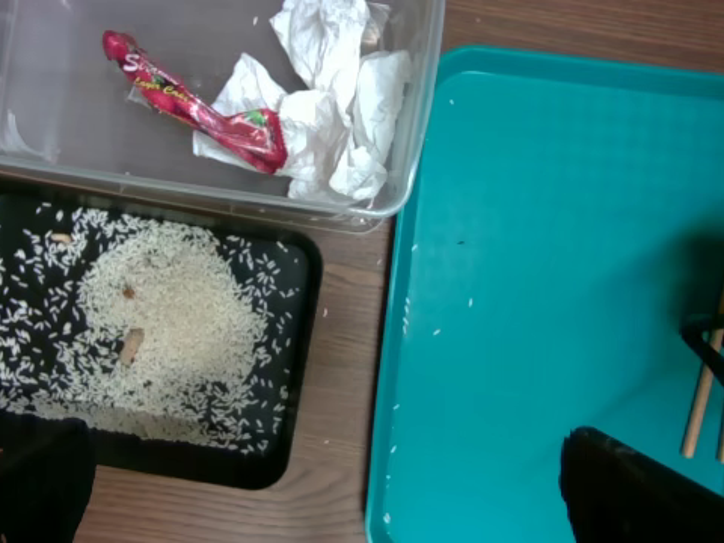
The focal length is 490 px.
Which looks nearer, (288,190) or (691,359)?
(288,190)

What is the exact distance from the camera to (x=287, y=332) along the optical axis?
377 mm

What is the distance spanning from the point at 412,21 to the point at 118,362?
1.068 feet

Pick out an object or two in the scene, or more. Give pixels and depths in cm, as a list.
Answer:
- rice [162, 326]: 36.6 cm
- napkins [329, 104]: 33.4 cm
- black tray [297, 376]: 37.4 cm
- red wrapper [201, 112]: 32.6 cm
- teal tray [555, 272]: 39.5 cm

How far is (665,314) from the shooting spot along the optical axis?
15.91 inches

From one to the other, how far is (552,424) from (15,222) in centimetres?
44.7

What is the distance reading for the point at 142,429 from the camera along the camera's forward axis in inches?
14.44

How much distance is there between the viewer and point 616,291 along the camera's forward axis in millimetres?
400

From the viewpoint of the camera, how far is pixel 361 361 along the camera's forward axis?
0.385 m

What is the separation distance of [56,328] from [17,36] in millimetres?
224

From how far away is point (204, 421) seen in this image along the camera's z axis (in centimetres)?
37.1

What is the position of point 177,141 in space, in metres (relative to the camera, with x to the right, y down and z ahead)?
(-0.141, -0.100, 0.366)

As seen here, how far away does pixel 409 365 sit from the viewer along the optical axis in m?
0.386

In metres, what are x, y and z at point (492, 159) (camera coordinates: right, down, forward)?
(0.101, -0.088, 0.390)

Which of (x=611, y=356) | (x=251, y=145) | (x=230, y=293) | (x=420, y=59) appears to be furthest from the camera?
(x=611, y=356)

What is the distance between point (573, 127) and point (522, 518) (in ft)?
1.024

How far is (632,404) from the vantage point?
40.2 cm

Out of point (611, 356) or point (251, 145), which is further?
point (611, 356)
